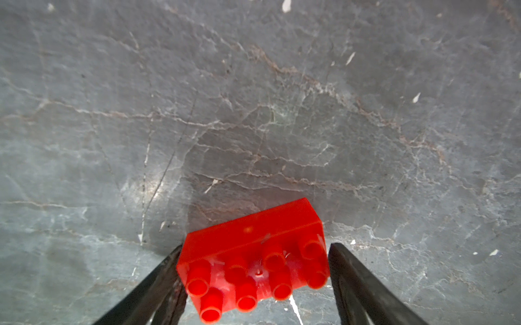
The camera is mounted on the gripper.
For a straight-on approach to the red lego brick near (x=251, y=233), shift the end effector 0 inches left and 1 inch up.
